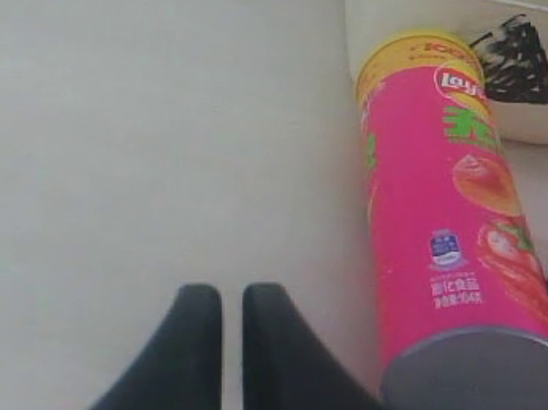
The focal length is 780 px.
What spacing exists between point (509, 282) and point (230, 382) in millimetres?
211

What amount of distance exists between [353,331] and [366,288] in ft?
0.092

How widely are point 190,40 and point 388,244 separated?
247 millimetres

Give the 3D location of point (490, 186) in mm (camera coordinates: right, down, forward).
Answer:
(91, -8, 334)

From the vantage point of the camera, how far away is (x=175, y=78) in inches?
18.54

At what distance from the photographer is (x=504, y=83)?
44.6 centimetres

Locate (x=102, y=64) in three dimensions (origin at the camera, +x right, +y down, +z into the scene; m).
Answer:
(-0.105, -0.086, 0.468)

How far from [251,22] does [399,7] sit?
0.140m

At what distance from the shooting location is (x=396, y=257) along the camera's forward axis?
0.312 m

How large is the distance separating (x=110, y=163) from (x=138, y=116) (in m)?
0.047

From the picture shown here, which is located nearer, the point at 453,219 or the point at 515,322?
the point at 515,322

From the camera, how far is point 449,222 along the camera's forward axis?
313 mm

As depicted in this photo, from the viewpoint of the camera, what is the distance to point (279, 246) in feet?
1.237

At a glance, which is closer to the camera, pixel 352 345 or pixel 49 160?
pixel 352 345

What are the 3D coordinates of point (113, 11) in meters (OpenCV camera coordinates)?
(-0.109, -0.131, 0.519)

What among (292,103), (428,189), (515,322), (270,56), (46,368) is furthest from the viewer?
(270,56)

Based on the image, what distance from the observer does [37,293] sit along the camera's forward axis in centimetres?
32.7

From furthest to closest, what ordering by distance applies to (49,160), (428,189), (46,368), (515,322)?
(49,160), (428,189), (46,368), (515,322)

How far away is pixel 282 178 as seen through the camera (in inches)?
16.40

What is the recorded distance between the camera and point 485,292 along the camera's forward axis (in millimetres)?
285

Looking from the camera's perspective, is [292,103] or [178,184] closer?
[178,184]

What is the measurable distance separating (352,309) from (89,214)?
0.428 ft

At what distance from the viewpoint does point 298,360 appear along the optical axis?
8.9cm
